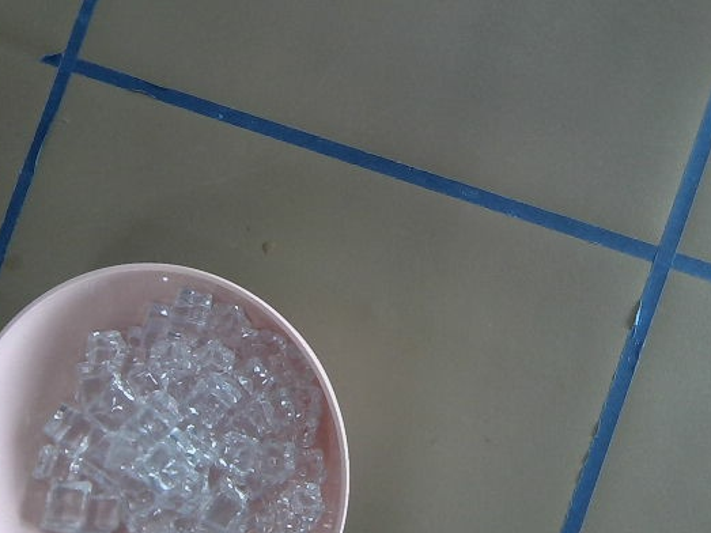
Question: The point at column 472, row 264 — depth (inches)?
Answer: roughly 15.2 inches

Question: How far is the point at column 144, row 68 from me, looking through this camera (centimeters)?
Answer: roughly 41.6 centimeters

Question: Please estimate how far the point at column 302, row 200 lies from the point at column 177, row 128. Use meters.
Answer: roughly 0.097 meters

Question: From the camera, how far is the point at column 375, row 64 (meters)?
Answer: roughly 0.396 meters

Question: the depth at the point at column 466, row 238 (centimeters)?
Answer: roughly 38.7 centimeters

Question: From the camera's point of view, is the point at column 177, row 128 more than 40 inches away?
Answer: no

